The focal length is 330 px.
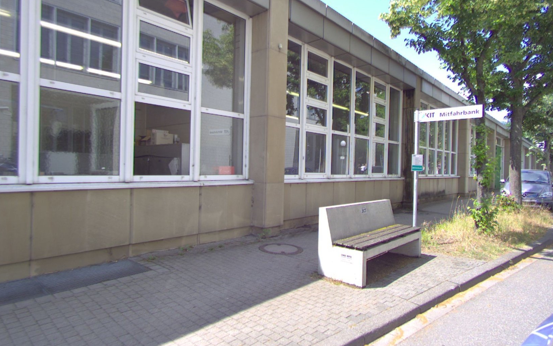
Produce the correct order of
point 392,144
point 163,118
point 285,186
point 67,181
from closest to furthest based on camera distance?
point 67,181, point 285,186, point 163,118, point 392,144

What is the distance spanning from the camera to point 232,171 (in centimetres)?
648

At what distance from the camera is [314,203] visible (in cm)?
811

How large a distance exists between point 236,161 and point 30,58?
370 centimetres

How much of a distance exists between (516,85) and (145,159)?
10698 millimetres

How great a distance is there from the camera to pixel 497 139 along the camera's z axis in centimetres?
2347

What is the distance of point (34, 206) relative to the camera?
12.9 ft

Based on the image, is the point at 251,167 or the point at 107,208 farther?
the point at 251,167

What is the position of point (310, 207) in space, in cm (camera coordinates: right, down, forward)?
(82, 78, 800)

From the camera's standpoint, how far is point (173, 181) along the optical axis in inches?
212

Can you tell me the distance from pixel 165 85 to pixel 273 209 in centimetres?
437

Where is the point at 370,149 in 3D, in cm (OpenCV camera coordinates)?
(366, -90, 1307)

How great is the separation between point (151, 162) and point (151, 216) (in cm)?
232

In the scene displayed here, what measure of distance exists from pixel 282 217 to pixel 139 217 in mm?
3126

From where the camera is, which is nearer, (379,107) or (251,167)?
(251,167)

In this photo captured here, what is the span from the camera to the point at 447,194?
53.5 feet

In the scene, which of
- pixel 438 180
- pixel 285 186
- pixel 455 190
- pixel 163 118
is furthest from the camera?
pixel 455 190

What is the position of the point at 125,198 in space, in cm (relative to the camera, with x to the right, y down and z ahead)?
(-214, 35, 475)

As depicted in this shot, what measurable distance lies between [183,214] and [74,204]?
162 centimetres

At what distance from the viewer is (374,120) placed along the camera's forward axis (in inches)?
420

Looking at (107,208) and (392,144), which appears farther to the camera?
(392,144)

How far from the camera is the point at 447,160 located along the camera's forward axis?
17.0 m

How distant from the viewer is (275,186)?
21.4 feet
